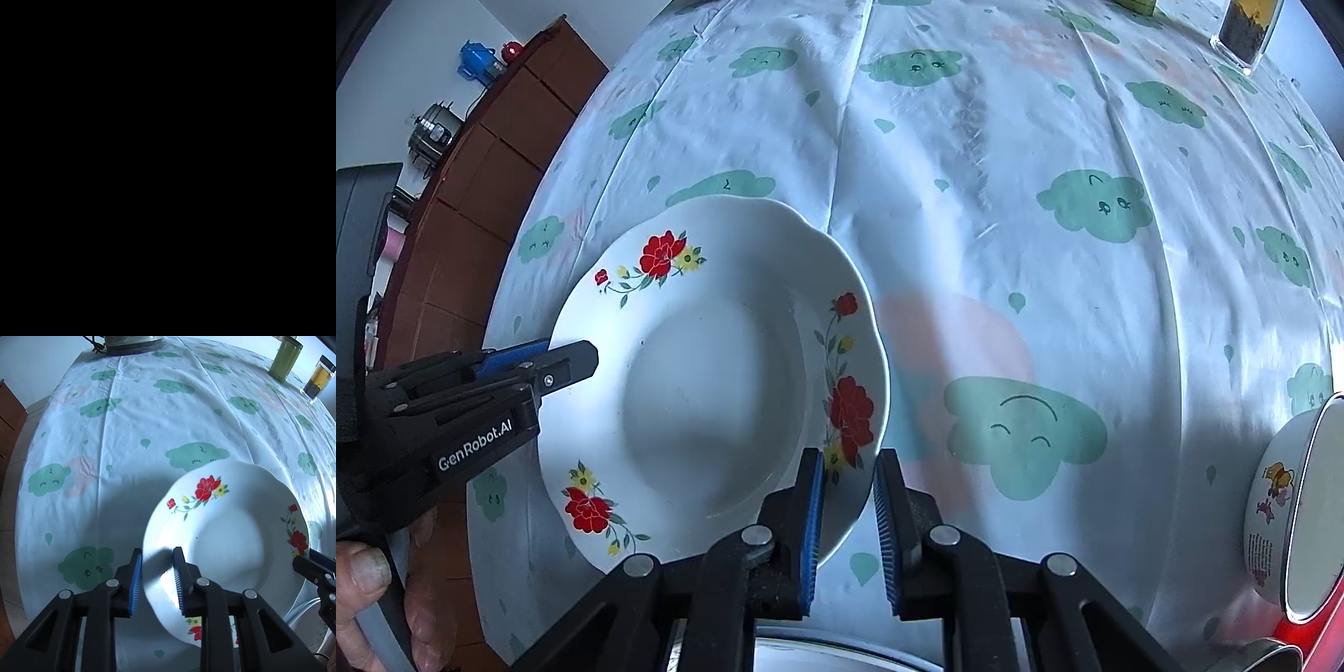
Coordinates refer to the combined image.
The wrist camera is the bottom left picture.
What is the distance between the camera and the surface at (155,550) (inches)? 4.5 in
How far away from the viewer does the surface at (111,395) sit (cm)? 19.6 cm
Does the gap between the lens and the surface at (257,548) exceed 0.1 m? yep
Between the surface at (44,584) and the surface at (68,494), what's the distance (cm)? 11.0 cm
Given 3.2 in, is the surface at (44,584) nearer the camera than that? nope
